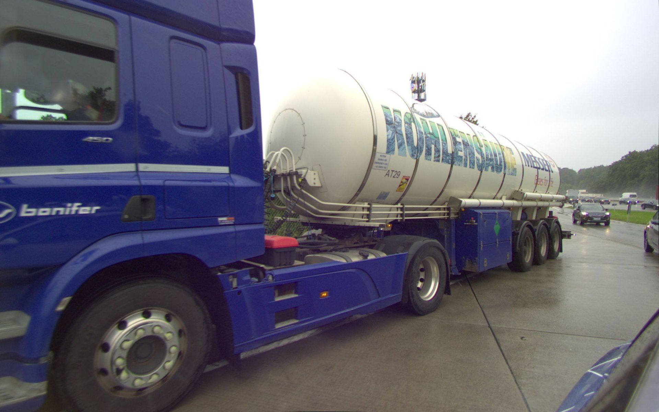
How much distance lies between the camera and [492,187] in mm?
7083

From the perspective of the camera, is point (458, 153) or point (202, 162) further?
point (458, 153)

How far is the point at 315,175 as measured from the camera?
4302 mm

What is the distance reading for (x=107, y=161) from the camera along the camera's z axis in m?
2.18

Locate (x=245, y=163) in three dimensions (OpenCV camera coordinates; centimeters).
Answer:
(-67, -32, 288)

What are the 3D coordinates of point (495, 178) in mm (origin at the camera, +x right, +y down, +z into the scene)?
(3493, -470, 7003)

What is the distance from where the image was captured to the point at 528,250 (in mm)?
8041

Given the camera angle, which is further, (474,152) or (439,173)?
(474,152)

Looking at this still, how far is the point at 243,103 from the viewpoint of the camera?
293cm

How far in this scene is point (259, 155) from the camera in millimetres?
2937

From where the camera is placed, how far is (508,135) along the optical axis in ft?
27.6

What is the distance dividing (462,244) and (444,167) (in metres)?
1.69

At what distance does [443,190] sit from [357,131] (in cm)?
242

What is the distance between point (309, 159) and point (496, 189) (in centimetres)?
478

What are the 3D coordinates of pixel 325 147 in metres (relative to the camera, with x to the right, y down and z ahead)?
(0.01, -0.66, 4.26)

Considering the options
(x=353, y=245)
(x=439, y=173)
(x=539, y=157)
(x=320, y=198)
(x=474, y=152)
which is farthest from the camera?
(x=539, y=157)

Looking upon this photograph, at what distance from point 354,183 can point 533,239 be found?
19.6 feet

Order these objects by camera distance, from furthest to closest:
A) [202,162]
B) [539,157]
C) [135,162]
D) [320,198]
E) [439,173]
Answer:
[539,157]
[439,173]
[320,198]
[202,162]
[135,162]

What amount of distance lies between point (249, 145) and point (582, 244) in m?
14.2

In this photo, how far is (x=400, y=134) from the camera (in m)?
4.60

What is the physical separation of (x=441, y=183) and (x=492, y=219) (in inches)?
65.0

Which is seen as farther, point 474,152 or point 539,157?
point 539,157

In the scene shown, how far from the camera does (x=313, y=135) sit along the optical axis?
4324 millimetres
